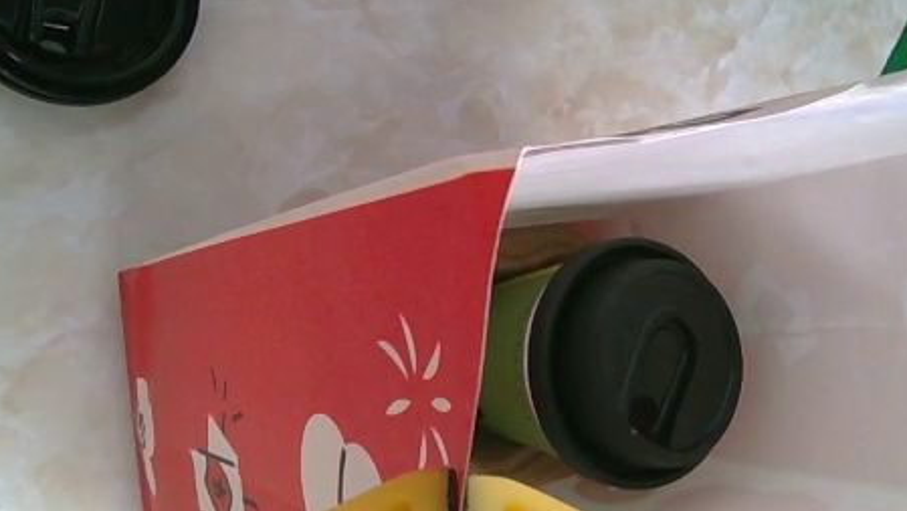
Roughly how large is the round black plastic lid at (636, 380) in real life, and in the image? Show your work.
Physical size ≈ 8.3 cm
Opposite edges: (636, 239), (636, 485)
Apparent size = 485 - 239 = 246 px
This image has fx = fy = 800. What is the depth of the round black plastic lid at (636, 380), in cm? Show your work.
Depth = focal length × physical size / apparent size = 800 × 8.3 / 246 = 27.0 cm
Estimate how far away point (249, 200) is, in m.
0.339
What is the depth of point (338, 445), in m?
0.130
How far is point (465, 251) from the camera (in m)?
0.095
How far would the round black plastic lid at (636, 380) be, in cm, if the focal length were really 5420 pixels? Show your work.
Depth = focal length × physical size / apparent size = 5420 × 8.3 / 246 = 182.9 cm
